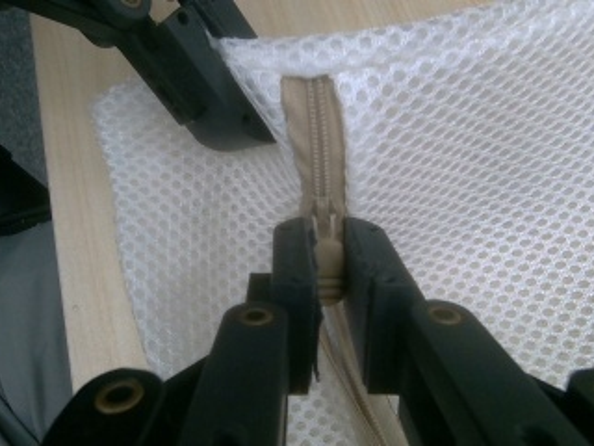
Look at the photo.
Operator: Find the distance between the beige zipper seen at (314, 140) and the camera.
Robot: about 11.2 centimeters
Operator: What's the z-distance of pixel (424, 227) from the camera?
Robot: about 13.8 centimeters
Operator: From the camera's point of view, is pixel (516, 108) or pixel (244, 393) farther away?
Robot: pixel (516, 108)
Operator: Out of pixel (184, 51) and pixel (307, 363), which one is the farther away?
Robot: pixel (184, 51)
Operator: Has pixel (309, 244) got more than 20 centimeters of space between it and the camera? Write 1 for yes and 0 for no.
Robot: 0
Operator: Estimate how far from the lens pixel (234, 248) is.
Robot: about 12.2 centimeters
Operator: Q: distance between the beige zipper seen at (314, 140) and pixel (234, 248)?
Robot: about 4.0 centimeters
